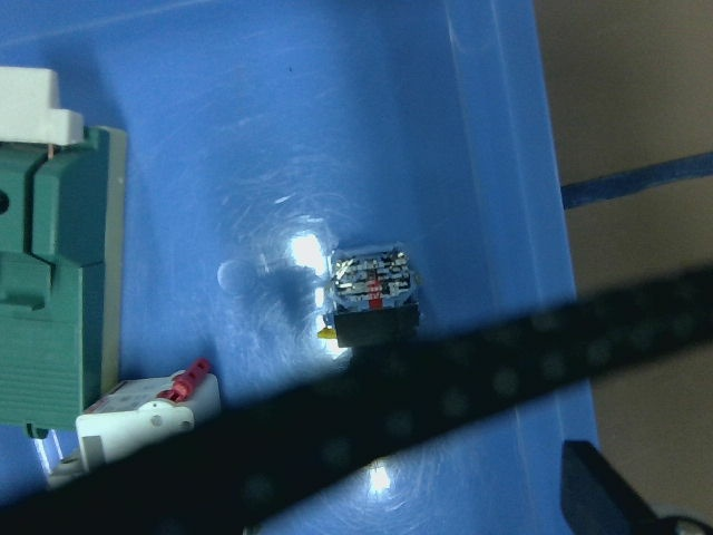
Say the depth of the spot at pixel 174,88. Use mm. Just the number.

210

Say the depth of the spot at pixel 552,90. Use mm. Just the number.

212

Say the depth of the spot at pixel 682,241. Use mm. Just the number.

222

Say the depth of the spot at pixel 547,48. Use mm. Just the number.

209

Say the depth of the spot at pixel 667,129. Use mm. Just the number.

215

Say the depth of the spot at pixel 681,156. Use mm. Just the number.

217

